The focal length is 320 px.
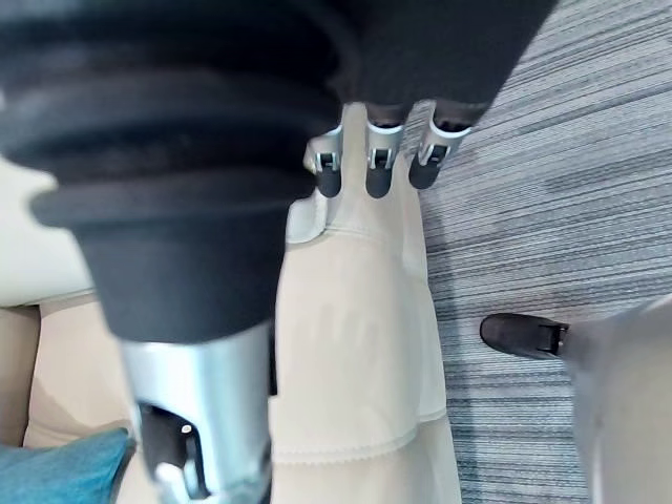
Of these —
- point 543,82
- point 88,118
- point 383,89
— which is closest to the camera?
point 88,118

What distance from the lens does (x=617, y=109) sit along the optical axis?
0.516 meters

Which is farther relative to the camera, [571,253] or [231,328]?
[571,253]

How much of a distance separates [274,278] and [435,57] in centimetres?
5.8

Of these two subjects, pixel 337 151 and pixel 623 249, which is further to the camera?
pixel 623 249

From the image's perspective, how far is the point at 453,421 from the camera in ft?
1.793

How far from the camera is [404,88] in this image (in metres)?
0.078

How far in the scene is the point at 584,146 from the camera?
52.9cm

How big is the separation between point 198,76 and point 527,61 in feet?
2.578

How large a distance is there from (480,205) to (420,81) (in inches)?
22.99

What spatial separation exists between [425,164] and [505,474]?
1.852 ft

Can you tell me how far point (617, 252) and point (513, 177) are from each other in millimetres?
197

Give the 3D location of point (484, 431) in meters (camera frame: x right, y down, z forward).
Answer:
(0.259, 0.274, 0.522)

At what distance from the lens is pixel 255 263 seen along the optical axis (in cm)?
5.9

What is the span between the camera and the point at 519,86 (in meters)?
0.606

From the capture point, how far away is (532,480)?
1.578 feet

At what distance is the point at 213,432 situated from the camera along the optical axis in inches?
2.38

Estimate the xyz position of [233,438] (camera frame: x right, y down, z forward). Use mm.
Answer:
(-18, 34, 62)

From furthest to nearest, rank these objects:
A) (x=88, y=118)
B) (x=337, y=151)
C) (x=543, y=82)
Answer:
(x=543, y=82), (x=337, y=151), (x=88, y=118)

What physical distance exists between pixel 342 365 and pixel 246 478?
0.588 feet

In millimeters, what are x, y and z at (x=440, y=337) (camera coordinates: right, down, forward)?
(208, 134, 581)

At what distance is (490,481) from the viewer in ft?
1.656
